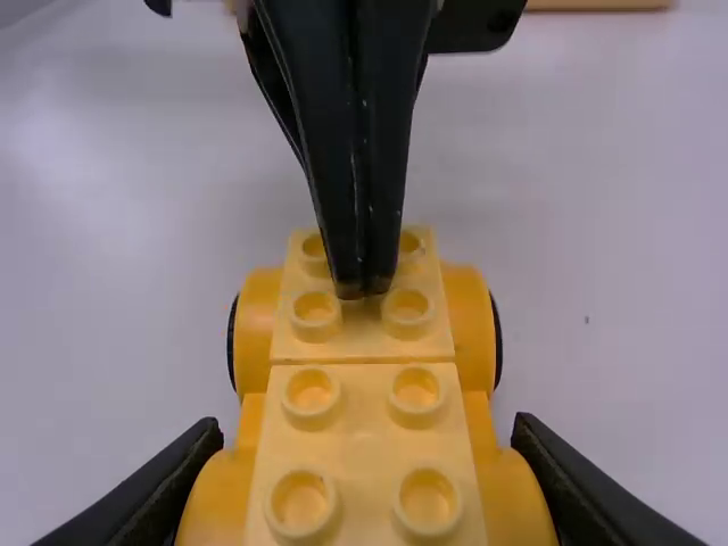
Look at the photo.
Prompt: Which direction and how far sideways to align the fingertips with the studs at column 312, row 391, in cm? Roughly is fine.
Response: 1 centimeter to the left

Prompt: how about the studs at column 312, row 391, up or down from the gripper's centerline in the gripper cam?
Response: up

